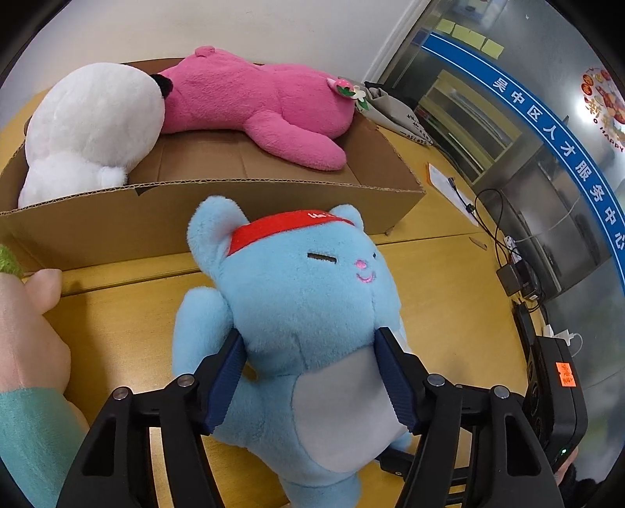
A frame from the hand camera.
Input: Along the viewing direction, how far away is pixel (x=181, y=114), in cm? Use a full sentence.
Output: The camera is separated from pixel (x=181, y=114) by 22.7 cm.
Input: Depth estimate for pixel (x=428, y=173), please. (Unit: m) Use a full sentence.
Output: Pixel (x=428, y=173) appears at a camera distance of 0.512 m.
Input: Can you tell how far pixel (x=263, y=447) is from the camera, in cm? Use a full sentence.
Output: Pixel (x=263, y=447) lies at roughly 9.2 cm from the camera.
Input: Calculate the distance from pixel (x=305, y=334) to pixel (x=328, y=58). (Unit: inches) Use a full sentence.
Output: The vector from pixel (x=305, y=334) to pixel (x=328, y=58) has a length of 39.8 in.
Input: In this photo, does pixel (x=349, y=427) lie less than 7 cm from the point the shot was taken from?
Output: no
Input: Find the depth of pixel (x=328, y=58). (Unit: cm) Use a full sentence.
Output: Seen from the camera, pixel (x=328, y=58) lies at a depth of 67.6 cm.
